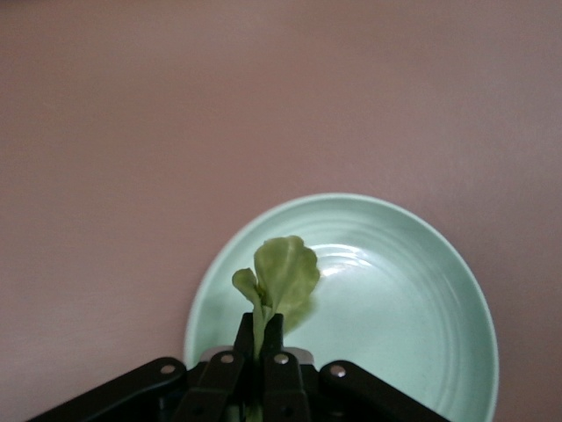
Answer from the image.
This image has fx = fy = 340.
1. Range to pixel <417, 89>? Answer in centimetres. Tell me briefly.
28.5 centimeters or so.
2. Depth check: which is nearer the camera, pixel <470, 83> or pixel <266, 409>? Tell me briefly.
Pixel <266, 409>, I think.
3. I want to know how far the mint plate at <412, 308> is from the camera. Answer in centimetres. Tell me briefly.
Around 23.1 centimeters.
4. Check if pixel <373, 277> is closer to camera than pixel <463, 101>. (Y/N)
Y
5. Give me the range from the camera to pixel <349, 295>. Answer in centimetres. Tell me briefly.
Looks like 23.0 centimeters.
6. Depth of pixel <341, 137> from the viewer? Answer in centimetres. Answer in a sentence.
It's 26.5 centimeters away.
